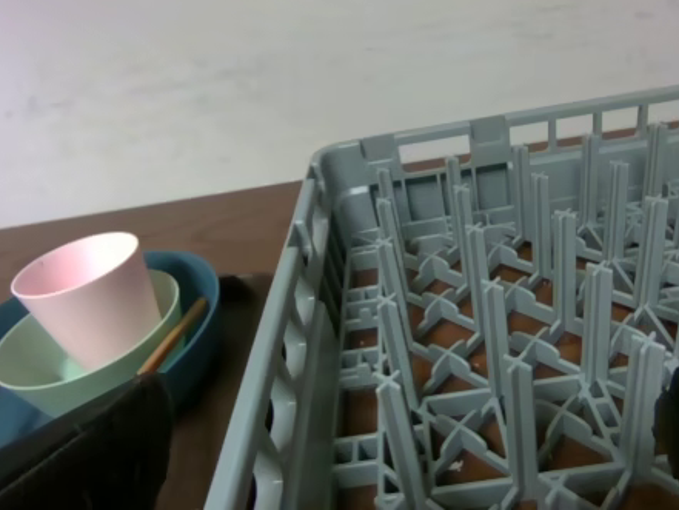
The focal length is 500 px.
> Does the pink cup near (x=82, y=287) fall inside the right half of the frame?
no
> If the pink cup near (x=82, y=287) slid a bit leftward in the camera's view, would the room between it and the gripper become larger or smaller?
larger
